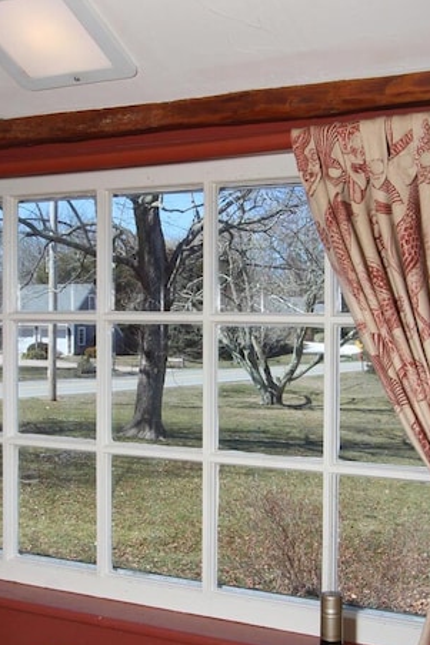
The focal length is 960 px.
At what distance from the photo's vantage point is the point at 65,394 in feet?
7.13

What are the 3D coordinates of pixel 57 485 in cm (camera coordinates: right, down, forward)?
(-42, 44, 255)

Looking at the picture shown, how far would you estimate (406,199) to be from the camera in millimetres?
1491

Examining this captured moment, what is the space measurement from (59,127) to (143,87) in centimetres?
22

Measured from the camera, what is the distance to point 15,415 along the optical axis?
206 centimetres

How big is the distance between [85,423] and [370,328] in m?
0.90

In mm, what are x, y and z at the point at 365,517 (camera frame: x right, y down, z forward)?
(480, 625, 3032)

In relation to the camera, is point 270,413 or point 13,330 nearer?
point 13,330

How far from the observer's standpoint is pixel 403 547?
274 cm

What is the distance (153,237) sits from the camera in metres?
2.41

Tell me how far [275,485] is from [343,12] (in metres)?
2.17

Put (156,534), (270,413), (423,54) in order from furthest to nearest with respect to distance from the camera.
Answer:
(270,413), (156,534), (423,54)

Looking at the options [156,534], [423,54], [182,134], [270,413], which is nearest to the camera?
[423,54]

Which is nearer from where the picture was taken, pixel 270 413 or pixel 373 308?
pixel 373 308

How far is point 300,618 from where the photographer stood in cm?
171

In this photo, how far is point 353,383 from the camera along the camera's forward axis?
214 centimetres

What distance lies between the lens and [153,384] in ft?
7.79

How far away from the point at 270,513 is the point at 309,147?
1.96 meters

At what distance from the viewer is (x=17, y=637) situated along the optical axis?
1.93 metres

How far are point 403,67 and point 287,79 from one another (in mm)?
197

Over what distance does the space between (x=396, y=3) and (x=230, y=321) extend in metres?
0.64

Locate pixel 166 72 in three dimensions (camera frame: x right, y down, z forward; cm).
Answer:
(-8, -42, 166)

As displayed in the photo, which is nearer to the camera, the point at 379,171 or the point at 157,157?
the point at 379,171
